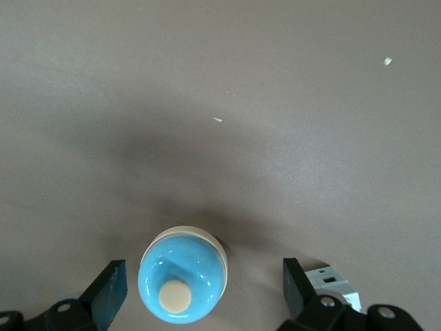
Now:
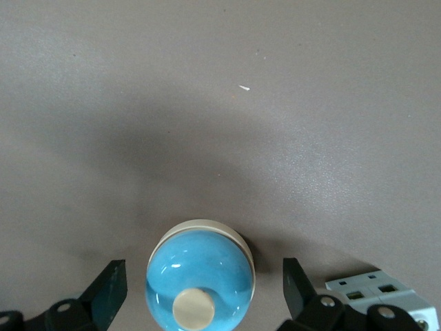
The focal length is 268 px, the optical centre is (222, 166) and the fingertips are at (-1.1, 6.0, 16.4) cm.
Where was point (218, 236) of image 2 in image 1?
[198, 240]
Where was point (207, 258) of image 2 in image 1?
[187, 257]
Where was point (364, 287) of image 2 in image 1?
[312, 279]
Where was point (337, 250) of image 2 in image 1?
[294, 249]
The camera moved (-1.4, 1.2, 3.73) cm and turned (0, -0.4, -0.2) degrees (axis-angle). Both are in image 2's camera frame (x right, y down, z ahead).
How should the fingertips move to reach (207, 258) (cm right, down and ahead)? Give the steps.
Match in image 1: (187, 257)
Lens distortion: small
With the camera's turn undone = (187, 257) rotated by (0, 0.4, 0.2) degrees = (189, 257)
Disparity in x = 189 − 207 = -18 px
Pixels from centre = 189 − 222 = -33 px
Depth = (focal length × move right − pixels from centre × move ahead) / disparity = (268 × (-1.4) − (-33) × 3.73) / (-18) = (-375.2 − (-123.09)) / (-18) = -252.11 / (-18) = 14.0 cm
Right of the camera = (x − centre x) × depth / focal length = (207 − 222) × 14.0 / 268 = -0.8 cm
Down from the camera = (y − centre y) × depth / focal length = (258 − 166) × 14.0 / 268 = 4.8 cm
From the fingertips = (right, down, depth) − fingertips = (-0.8, 4.8, 14.0) − (-1.1, 6.0, 16.4) = (0.3, -1.2, -2.4) cm
Between the fingers? maybe
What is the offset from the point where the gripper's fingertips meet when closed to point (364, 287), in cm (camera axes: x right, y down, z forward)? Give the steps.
Match in image 1: (312, 279)
Lens distortion: small
With the camera's turn undone = (312, 279) rotated by (0, 0.4, 0.2) degrees = (314, 280)
Disparity in x = 314 − 364 = -50 px
Pixels from centre = 314 − 222 = 92 px
Depth = (focal length × move right − pixels from centre × move ahead) / disparity = (268 × (-1.4) − 92 × 3.73) / (-50) = (-375.2 − 343.16) / (-50) = -718.36 / (-50) = 14.4 cm
Right of the camera = (x − centre x) × depth / focal length = (364 − 222) × 14.4 / 268 = 7.6 cm
Down from the camera = (y − centre y) × depth / focal length = (287 − 166) × 14.4 / 268 = 6.5 cm
From the fingertips = (right, down, depth) − fingertips = (7.6, 6.5, 14.4) − (-1.1, 6.0, 16.4) = (8.7, 0.5, -2.0) cm
Between the fingers? no
